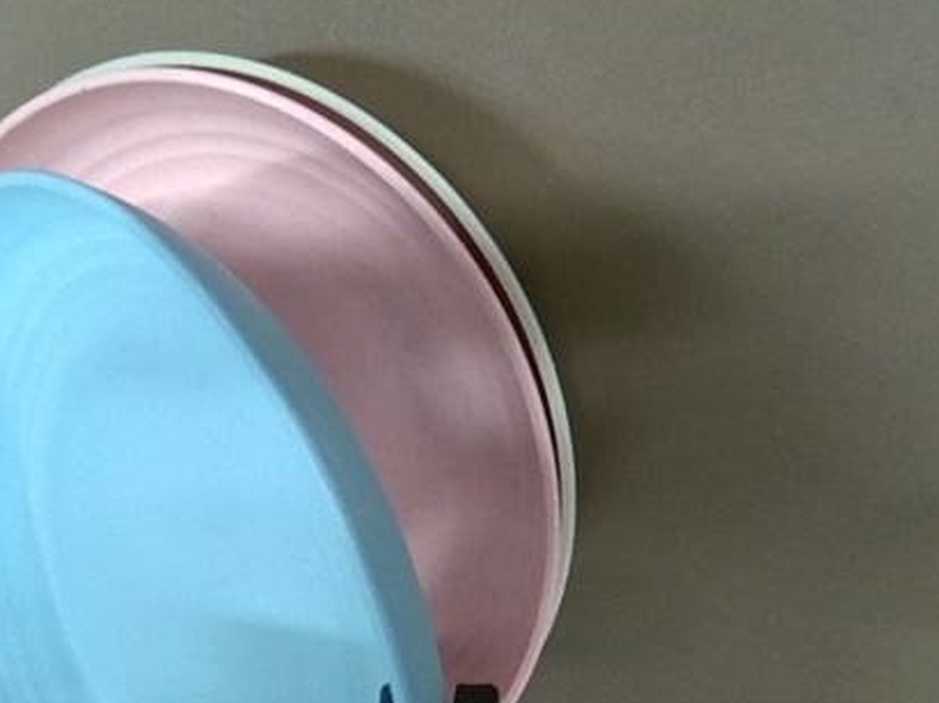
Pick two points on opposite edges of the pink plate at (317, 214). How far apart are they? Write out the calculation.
Real size ≈ 16.8 cm
Opposite edges: (73, 80), (567, 548)
Size in the image = √((567 − 73)² + (548 − 80)²) = 680 px
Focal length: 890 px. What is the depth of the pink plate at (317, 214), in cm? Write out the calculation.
Depth = focal length × real size / size in the image = 890 × 16.8 / 680 = 22.0 cm
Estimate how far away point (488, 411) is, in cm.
21.4
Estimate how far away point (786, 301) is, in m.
0.204
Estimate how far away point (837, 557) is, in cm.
21.8
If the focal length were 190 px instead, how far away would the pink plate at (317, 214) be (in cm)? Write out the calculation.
Depth = focal length × real size / size in the image = 190 × 16.8 / 680 = 4.7 cm
